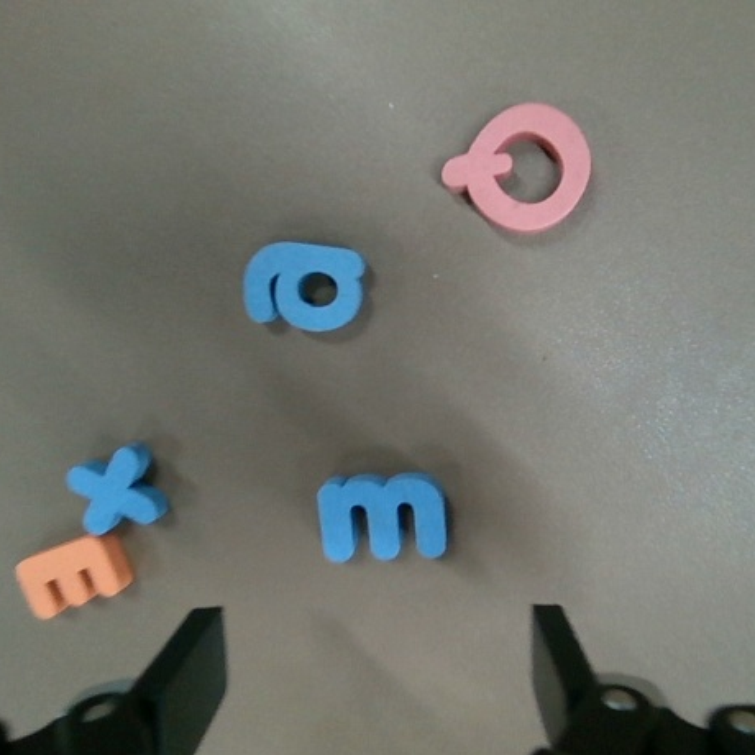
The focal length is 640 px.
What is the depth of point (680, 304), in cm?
17.5
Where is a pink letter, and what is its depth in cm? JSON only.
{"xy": [521, 166], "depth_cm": 17.4}
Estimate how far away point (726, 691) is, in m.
0.189
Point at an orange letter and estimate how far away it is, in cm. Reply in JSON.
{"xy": [76, 580], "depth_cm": 19.5}
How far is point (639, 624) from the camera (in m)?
0.188
